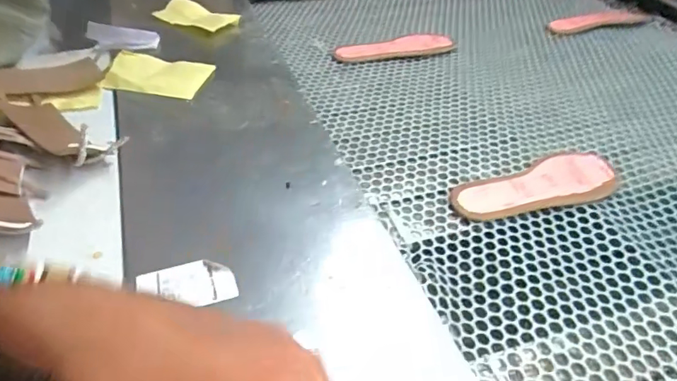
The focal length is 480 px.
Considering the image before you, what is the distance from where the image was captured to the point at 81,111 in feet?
2.047

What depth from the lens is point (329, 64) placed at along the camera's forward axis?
0.839 m

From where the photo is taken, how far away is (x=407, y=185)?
0.587 m

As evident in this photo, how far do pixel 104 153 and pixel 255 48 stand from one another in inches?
14.12

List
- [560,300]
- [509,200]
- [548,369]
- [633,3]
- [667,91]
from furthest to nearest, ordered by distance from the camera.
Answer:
[633,3] > [667,91] > [509,200] > [560,300] > [548,369]

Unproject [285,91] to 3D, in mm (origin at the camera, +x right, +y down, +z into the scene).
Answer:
(-78, -144, 702)

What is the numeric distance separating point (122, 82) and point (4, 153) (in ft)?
0.628

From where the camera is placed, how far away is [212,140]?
23.47 inches

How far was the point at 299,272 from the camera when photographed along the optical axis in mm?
441

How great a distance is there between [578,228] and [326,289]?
30.4cm

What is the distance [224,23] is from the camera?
0.837 m

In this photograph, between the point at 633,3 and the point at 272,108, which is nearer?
the point at 272,108

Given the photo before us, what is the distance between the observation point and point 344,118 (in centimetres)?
70.1

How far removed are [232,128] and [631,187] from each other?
506 millimetres

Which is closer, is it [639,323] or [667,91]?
[639,323]

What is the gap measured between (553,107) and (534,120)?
0.180 feet

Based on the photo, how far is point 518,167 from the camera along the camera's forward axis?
0.620 metres

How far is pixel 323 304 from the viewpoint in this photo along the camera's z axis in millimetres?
422

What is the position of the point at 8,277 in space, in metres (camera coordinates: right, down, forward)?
(-0.146, 0.039, 0.213)

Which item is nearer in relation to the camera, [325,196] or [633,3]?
[325,196]

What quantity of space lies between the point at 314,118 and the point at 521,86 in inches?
14.35

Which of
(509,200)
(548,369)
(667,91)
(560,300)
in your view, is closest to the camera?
(548,369)

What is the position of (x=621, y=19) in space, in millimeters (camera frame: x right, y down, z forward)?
(615, -371, 1049)
